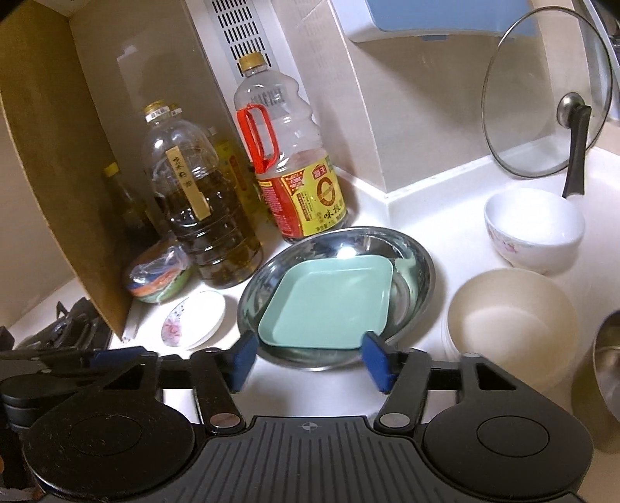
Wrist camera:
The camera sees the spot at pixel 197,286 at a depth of 18.0 inches.
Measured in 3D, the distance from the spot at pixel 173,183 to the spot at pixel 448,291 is 14.1 inches.
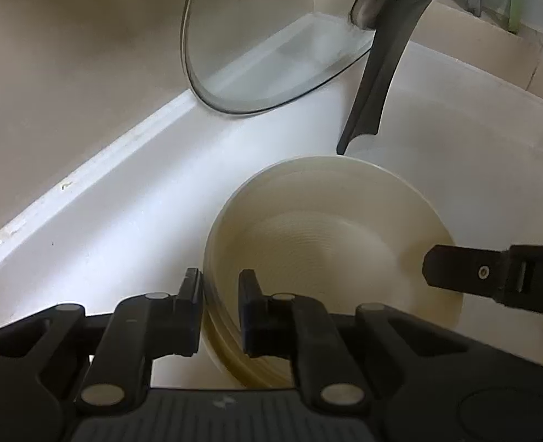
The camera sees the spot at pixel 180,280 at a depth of 10.5 inches.
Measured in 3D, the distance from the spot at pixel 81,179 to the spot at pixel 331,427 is 9.2 inches.
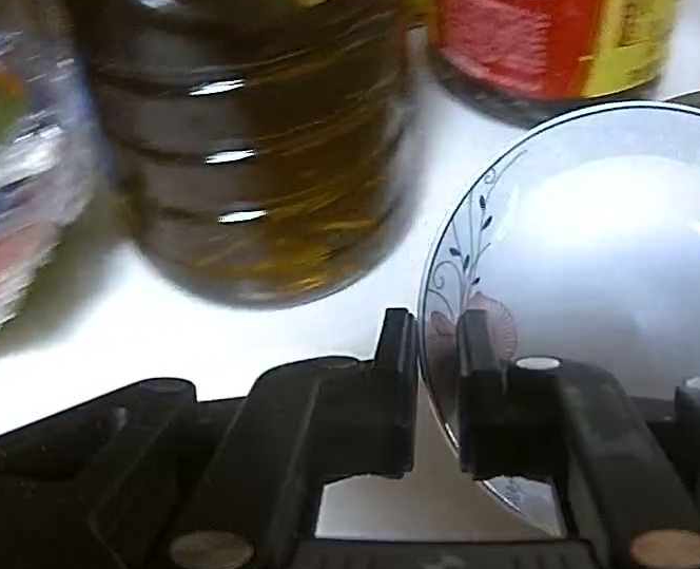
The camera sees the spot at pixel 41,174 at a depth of 8.8 inches.
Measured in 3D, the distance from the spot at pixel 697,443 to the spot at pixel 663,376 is 3.6 inches.
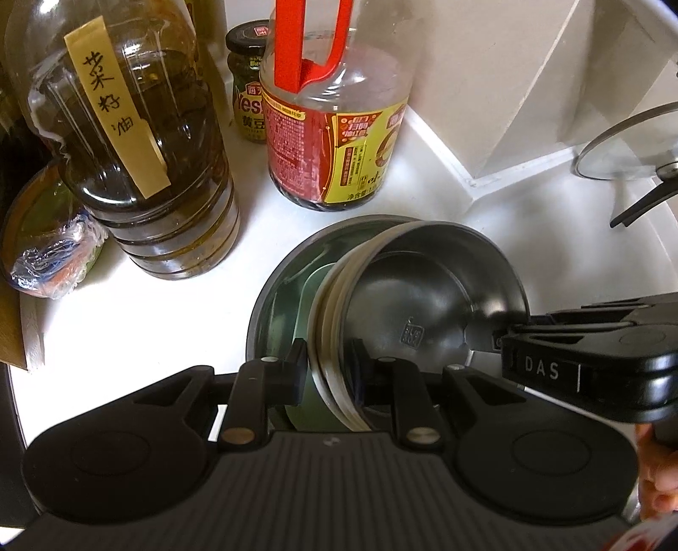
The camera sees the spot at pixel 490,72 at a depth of 6.9 inches.
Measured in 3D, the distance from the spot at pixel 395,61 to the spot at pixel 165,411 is 8.7 inches.
